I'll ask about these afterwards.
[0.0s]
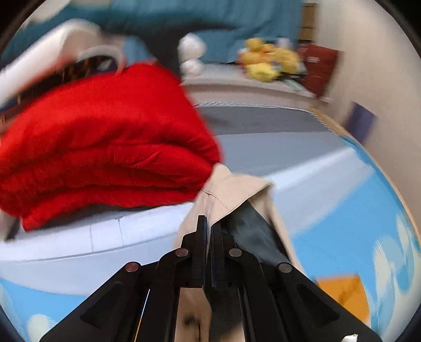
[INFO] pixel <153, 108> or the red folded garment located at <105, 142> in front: the red folded garment located at <105, 142>
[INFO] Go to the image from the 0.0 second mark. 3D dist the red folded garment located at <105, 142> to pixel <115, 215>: 174 millimetres
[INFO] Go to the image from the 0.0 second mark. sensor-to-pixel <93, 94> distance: 159 millimetres
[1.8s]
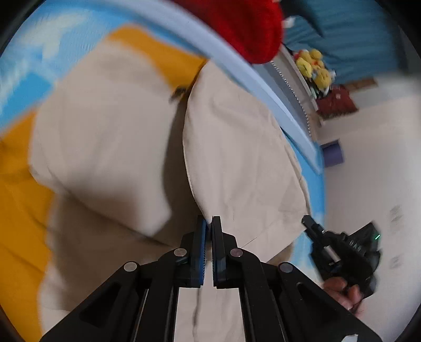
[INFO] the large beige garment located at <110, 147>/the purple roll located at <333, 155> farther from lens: the purple roll
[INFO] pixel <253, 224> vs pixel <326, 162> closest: pixel <253, 224>
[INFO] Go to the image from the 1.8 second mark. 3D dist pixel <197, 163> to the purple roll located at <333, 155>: 1372 millimetres
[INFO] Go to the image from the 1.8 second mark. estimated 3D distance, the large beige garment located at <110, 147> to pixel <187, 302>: 216 millimetres
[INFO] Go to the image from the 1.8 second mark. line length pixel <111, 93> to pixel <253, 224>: 255 millimetres
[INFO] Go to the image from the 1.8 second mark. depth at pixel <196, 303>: 177 millimetres
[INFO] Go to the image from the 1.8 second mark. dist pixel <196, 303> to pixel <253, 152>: 246 millimetres
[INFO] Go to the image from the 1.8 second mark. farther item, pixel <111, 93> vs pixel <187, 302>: pixel <187, 302>
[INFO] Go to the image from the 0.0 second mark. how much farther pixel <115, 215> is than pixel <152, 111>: 88 millimetres
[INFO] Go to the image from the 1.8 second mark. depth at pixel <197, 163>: 168 millimetres
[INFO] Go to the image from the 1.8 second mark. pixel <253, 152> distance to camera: 252 millimetres
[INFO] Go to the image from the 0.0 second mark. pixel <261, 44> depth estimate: 669 millimetres
